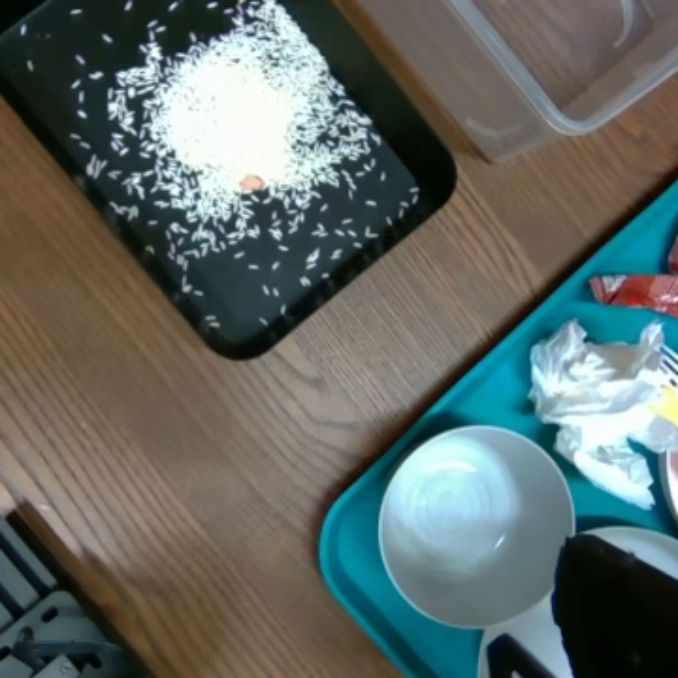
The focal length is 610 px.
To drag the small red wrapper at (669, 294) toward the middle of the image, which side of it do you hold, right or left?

Left.

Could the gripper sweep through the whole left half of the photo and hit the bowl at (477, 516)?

No.

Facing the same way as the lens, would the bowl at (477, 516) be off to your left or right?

Right.

